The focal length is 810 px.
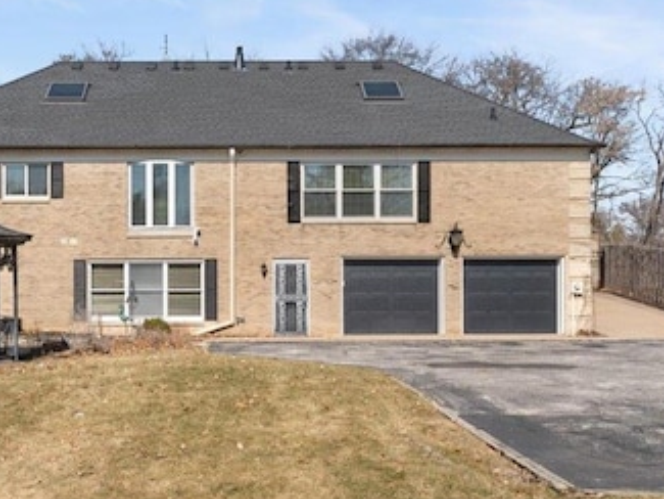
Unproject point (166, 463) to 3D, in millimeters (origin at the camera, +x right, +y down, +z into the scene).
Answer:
(-1708, 2207, 8137)

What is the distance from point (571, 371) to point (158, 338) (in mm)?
8361

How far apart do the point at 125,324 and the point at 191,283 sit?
2.36m

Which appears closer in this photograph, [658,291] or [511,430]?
[511,430]

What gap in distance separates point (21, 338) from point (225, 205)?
7902 millimetres

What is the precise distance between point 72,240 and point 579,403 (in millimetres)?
15612

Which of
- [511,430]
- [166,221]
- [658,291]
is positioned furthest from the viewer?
[658,291]

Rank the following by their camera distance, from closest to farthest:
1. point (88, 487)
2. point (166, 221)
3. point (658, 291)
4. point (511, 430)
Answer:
point (88, 487) → point (511, 430) → point (166, 221) → point (658, 291)

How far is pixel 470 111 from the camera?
83.9 ft

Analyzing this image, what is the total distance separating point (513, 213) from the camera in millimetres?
24131

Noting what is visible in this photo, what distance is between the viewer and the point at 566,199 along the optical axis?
24.4 meters

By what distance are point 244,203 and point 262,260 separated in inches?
68.5

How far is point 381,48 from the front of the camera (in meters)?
50.5

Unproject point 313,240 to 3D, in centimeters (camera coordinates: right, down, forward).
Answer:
(-57, -26, 2341)

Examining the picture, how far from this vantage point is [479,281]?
945 inches

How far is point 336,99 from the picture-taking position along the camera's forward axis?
85.8 feet

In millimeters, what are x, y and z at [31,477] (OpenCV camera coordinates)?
(-3031, 2305, 7804)

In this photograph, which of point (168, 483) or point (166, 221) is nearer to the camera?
point (168, 483)

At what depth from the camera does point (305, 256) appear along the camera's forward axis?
2333cm

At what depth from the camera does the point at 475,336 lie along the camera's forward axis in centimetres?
2342

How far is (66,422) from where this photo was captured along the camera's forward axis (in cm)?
948

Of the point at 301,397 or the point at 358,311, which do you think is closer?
the point at 301,397

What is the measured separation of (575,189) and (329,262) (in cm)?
742
